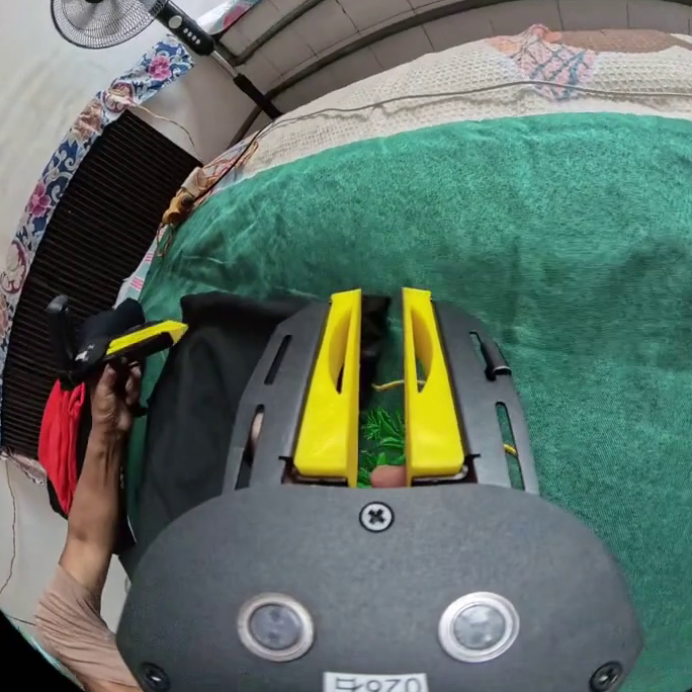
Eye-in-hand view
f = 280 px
Of the point at (x=591, y=268) and the point at (x=474, y=261), the one farther from the camera is the point at (x=474, y=261).
The point at (x=233, y=66) is at a depth of 865 mm.
The estimated depth of the point at (x=505, y=172) from the camera is 161 mm.
Seen from the camera, the point at (x=213, y=114) lies at a depth of 943 mm.
The camera is separated from the point at (x=208, y=91) by 882 mm.
From where the picture was taken, the point at (x=168, y=145) is about 808 mm away.
